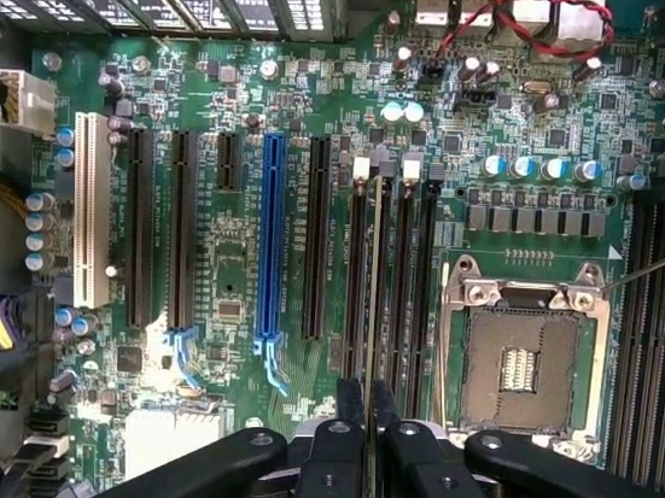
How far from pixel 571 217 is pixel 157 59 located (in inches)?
7.62

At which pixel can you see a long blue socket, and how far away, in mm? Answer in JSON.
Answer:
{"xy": [273, 241], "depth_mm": 207}

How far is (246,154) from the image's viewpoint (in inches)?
8.34

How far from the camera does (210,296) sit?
0.713 ft

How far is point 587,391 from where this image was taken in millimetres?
215

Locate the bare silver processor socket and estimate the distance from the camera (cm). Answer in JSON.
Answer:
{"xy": [524, 362], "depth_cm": 21.4}

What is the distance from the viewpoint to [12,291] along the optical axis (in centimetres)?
21.1

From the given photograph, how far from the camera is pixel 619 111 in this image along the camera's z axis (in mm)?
207

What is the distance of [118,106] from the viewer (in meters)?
0.209

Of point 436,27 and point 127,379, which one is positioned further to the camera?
point 127,379

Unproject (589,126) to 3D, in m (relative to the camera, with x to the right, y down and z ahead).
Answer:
(0.111, -0.053, 0.207)

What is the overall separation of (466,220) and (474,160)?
0.026 m

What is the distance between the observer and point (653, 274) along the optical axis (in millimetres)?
209

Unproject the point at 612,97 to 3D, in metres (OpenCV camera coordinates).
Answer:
(0.120, -0.065, 0.206)

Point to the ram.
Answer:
(373, 315)

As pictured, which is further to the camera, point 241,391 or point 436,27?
point 241,391

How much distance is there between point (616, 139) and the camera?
0.207 metres

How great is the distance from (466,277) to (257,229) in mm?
95

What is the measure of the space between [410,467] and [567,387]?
0.154m
